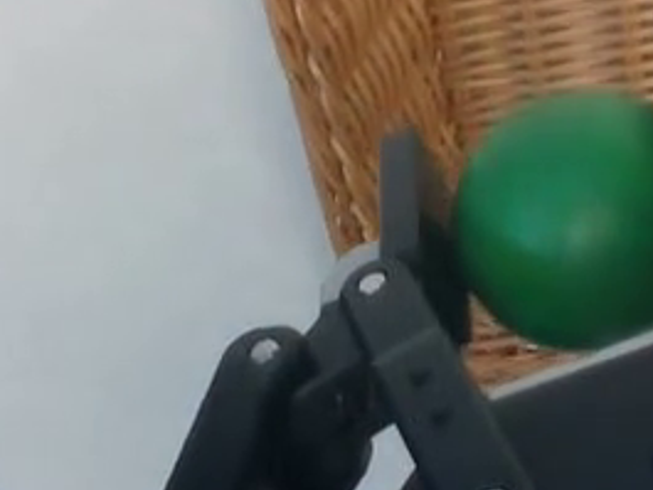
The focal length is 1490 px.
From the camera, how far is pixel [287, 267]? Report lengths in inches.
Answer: 21.5 inches
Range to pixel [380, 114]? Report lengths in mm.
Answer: 450 millimetres
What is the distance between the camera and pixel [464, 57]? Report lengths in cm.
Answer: 46.5 centimetres
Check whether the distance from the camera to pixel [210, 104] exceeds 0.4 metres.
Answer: yes
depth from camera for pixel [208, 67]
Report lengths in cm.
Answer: 50.7 centimetres
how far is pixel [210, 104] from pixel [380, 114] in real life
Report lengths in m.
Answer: 0.085 metres
